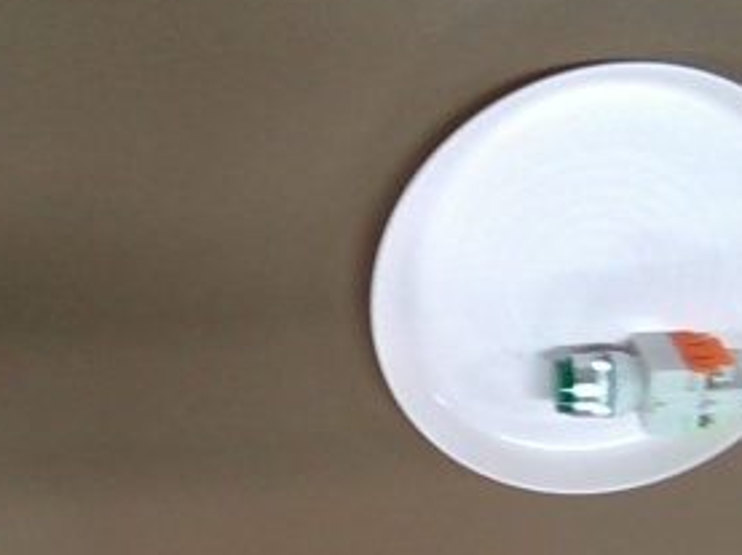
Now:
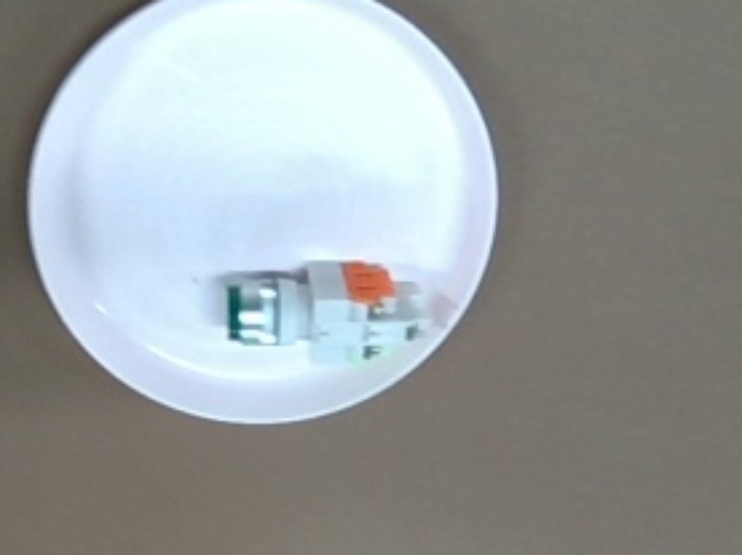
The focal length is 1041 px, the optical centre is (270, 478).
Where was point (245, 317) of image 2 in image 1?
[578, 390]
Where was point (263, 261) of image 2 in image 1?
[589, 334]
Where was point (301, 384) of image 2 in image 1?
[626, 454]
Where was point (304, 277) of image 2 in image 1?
[633, 349]
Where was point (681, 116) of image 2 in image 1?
out of view
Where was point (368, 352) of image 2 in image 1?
[703, 421]
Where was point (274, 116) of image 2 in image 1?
[610, 195]
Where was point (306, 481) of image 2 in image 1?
[618, 549]
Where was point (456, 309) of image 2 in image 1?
out of view
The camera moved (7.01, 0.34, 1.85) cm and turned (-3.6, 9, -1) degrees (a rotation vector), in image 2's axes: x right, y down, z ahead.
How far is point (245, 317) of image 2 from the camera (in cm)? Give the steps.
Same point in image 1: (578, 390)
Lens distortion: small
Corrected for the turn = (578, 390) rotated by (3.6, -9, 1) degrees = (410, 331)
Shift in x = 410 - 245 = 165 px
Pixels from centre = 410 - 270 = 140 px
Depth = (focal length * move right - pixels from centre * move ahead) / shift = (1041 * 7.01 - 140 * 1.85) / 165 = (7297.41 - 259) / 165 = 7038.41 / 165 = 42.7 cm
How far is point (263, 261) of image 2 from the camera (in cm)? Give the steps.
Same point in image 1: (589, 334)
Lens distortion: small
Corrected for the turn = (589, 334) rotated by (3.6, -9, 1) degrees = (422, 277)
Shift in x = 422 - 263 = 159 px
Pixels from centre = 422 - 270 = 152 px
Depth = (focal length * move right - pixels from centre * move ahead) / shift = (1041 * 7.01 - 152 * 1.85) / 159 = (7297.41 - 281.2) / 159 = 7016.21 / 159 = 44.1 cm
